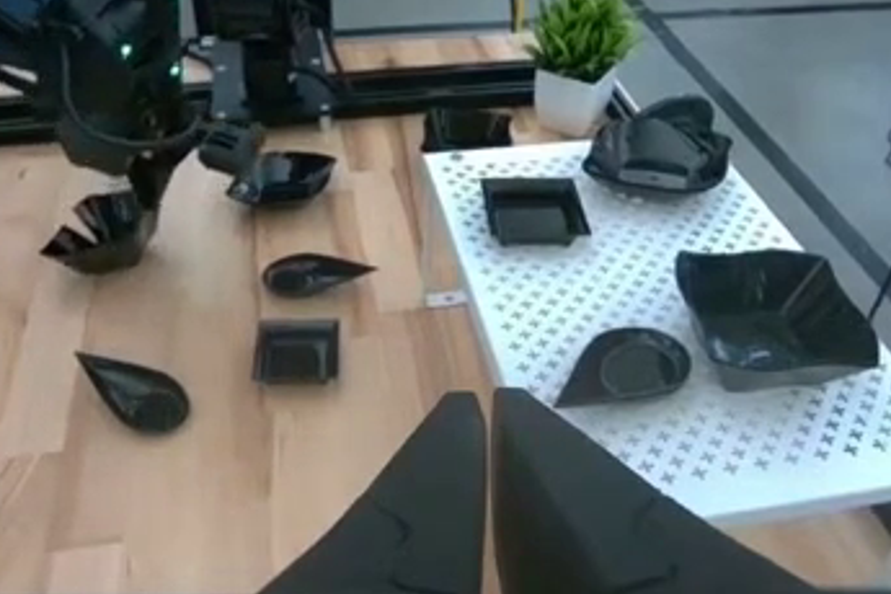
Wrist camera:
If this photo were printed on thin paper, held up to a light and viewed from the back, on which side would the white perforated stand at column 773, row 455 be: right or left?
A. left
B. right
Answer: A
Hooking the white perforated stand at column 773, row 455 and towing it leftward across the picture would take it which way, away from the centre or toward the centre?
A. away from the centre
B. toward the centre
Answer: B
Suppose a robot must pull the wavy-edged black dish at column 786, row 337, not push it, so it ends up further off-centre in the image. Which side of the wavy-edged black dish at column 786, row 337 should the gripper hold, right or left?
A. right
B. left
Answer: A
